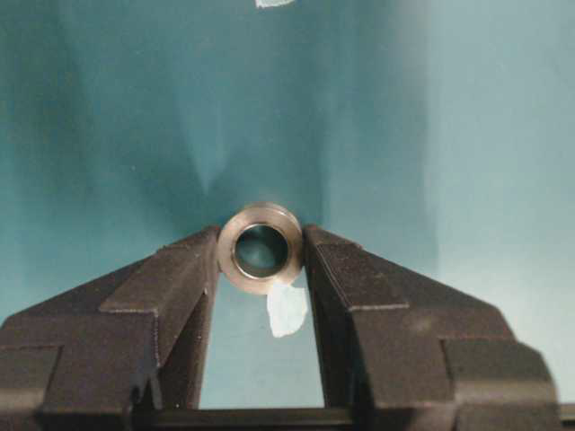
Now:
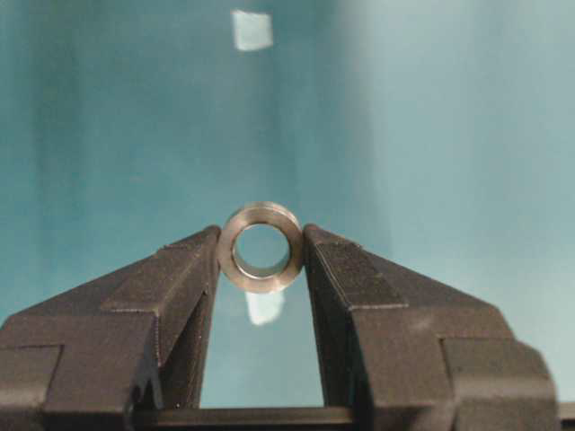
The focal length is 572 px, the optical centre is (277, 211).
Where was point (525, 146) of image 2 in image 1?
out of view
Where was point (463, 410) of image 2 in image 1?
on the gripper
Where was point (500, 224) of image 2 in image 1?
out of view
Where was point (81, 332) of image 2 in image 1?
on the gripper
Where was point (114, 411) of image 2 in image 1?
on the gripper
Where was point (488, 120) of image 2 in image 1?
out of view
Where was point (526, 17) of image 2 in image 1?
out of view
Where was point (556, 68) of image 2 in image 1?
out of view
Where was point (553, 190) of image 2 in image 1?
out of view
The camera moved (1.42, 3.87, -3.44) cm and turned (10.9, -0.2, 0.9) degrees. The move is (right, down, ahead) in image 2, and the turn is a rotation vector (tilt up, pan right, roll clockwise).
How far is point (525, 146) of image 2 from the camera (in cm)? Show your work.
In image 1: out of view, so can't triangulate
Depth by eye ≈ 20.6 cm
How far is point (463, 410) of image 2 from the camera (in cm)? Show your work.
In image 1: it moves with the camera, so can't triangulate
Depth by eye ≈ 6.4 cm
